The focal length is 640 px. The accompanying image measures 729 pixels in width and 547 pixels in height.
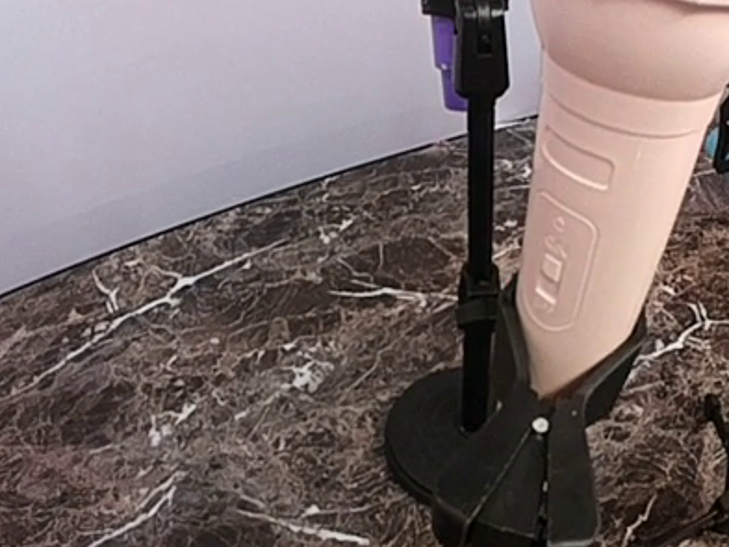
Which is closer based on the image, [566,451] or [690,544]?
[566,451]

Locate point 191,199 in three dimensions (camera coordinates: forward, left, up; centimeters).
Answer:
(64.0, 17.8, 7.7)

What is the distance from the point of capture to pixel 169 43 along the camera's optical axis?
543mm

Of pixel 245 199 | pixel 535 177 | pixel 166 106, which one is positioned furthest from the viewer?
pixel 245 199

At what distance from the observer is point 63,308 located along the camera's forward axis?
52.8 cm

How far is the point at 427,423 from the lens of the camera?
1.317ft

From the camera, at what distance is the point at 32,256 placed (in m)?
0.576

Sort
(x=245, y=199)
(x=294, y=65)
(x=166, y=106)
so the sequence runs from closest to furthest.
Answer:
(x=166, y=106)
(x=294, y=65)
(x=245, y=199)

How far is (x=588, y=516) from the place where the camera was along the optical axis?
127 mm

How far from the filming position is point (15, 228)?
55.4 cm

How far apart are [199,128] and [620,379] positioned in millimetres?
531

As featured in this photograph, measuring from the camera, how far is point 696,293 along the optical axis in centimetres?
51.3

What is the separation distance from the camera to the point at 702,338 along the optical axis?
471mm

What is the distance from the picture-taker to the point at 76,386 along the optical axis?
17.99 inches

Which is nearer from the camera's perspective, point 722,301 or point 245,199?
point 722,301

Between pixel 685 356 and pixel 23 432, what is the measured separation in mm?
514

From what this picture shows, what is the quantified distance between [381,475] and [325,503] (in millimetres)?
40

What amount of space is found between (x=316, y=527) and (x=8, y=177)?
1.378ft

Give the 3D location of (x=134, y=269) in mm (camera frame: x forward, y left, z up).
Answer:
(568, 214, 5)

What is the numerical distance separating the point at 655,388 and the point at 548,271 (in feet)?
1.149

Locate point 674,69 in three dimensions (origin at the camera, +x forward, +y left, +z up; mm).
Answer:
(91, -49, 34)

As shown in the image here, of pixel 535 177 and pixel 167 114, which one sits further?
pixel 167 114

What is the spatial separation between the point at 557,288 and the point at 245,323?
0.392m
